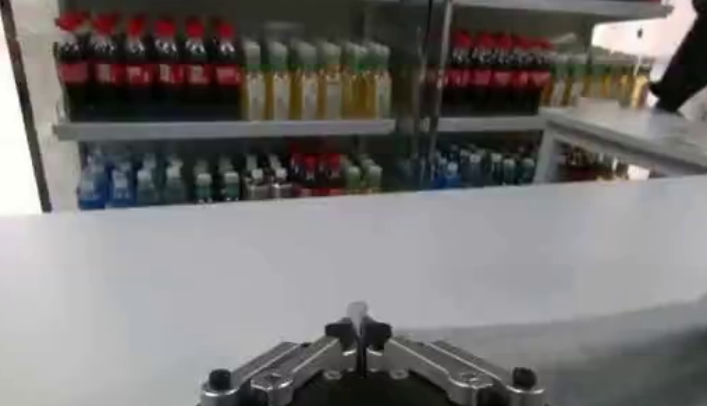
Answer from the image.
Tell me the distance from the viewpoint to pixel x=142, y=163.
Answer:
126.9 cm
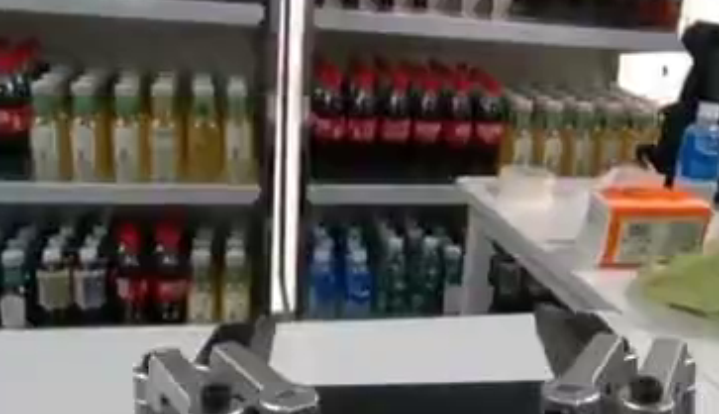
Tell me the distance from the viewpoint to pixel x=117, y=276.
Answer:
135.7 cm
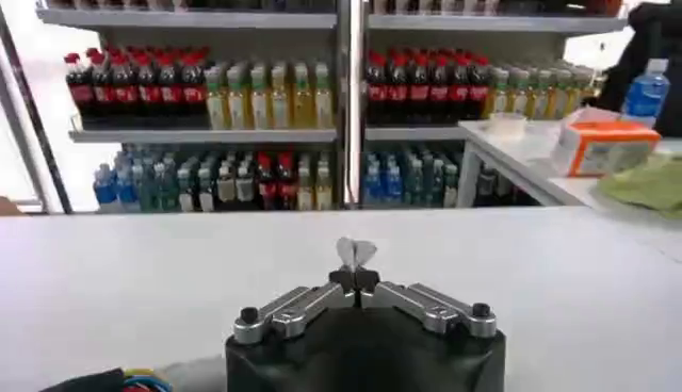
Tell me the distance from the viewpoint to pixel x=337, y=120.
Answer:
118.9 cm
